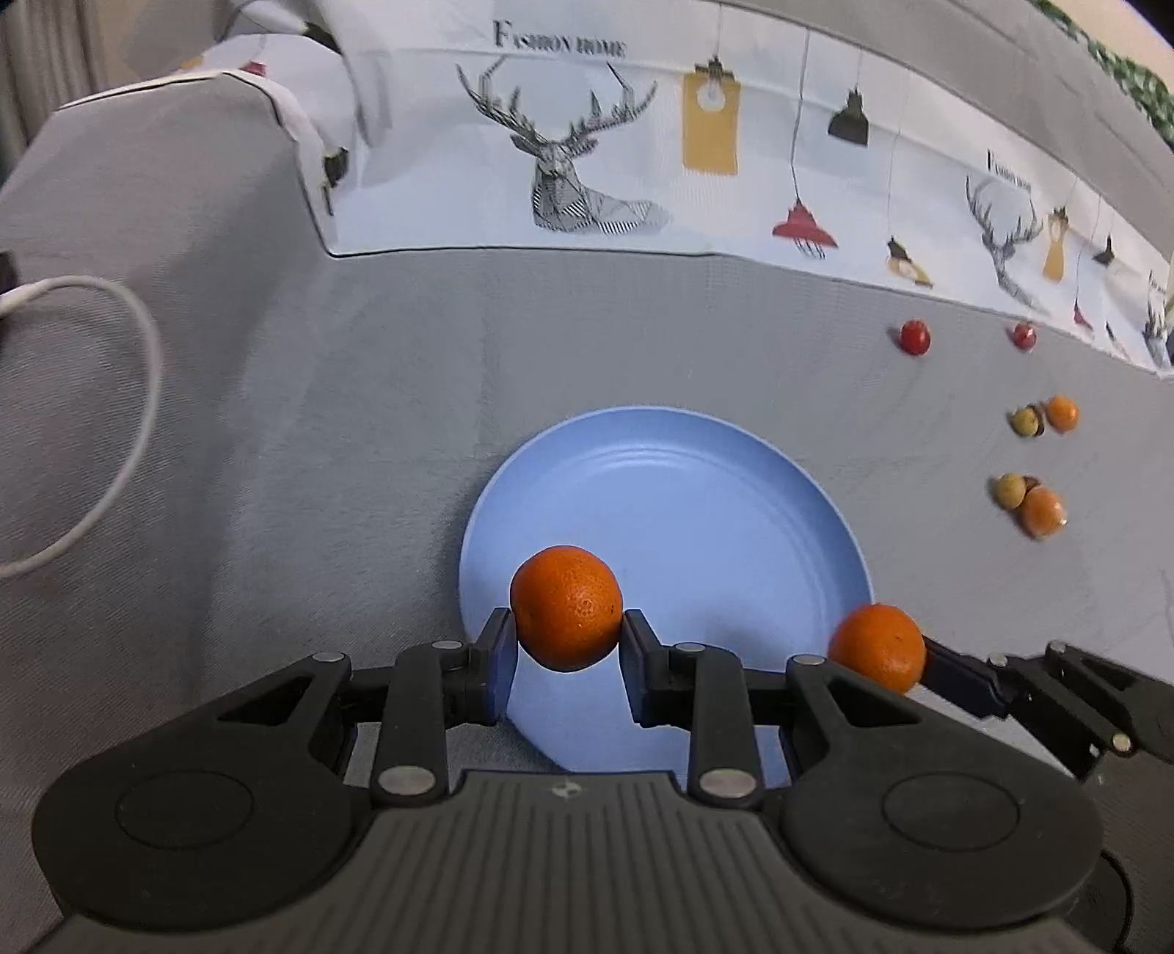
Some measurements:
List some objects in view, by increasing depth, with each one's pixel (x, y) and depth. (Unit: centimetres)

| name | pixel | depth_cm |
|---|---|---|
| blue plate | [704, 528] | 26.6 |
| small green-brown fruit | [1010, 489] | 31.1 |
| small green-brown fruit | [1026, 421] | 36.6 |
| small red fruit | [914, 339] | 38.6 |
| small red fruit | [1023, 335] | 44.0 |

